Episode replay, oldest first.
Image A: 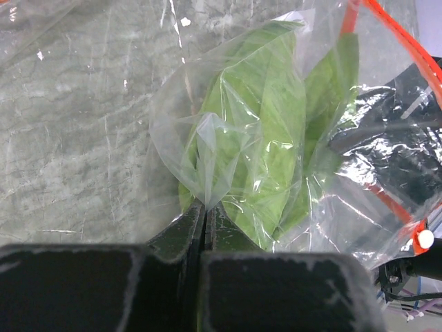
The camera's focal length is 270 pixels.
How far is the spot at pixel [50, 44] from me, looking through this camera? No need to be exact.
150 mm
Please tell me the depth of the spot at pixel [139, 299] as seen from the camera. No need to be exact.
34 mm
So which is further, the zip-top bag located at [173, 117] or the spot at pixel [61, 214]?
The zip-top bag located at [173, 117]
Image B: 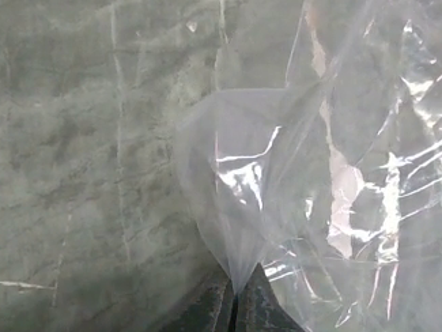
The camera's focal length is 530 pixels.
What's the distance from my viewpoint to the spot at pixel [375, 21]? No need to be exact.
187 mm
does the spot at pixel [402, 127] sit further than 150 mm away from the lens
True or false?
True
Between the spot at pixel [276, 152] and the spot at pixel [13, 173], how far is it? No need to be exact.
75 mm
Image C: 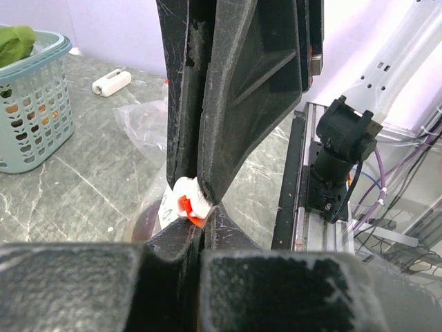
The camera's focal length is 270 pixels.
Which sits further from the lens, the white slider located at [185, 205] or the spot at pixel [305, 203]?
The spot at pixel [305, 203]
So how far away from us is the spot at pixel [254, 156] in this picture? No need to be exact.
537 mm
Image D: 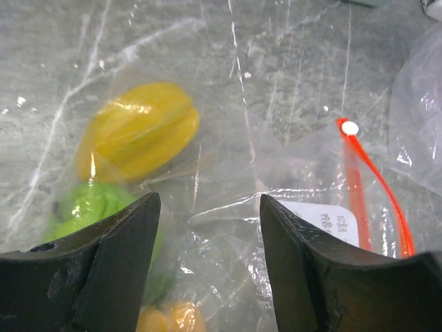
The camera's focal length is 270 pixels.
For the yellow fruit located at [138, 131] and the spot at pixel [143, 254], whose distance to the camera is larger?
The yellow fruit located at [138, 131]
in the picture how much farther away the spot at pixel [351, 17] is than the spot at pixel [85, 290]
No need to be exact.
323 mm
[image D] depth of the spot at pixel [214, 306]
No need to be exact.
224 mm
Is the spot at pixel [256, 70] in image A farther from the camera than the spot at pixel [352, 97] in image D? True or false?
False
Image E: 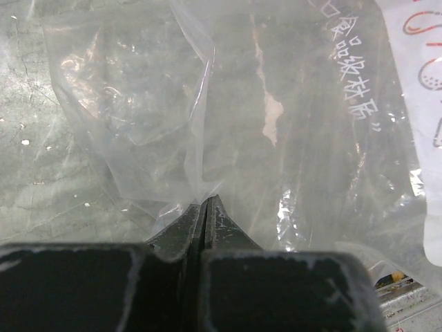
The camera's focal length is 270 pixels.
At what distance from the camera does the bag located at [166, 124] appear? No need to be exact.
167 mm
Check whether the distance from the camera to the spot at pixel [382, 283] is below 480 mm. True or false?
True
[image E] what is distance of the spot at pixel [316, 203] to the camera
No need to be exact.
202 mm
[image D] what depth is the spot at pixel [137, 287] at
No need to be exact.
117 mm
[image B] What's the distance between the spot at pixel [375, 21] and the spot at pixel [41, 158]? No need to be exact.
123 mm
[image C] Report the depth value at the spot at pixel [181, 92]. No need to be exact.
101 mm
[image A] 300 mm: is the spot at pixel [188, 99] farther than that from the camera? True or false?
False
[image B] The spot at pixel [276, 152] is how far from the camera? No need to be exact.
163 mm
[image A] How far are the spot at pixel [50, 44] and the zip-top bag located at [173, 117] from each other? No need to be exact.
83 mm
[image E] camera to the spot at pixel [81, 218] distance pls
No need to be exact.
144 mm
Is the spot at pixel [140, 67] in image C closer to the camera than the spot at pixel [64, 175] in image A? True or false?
False
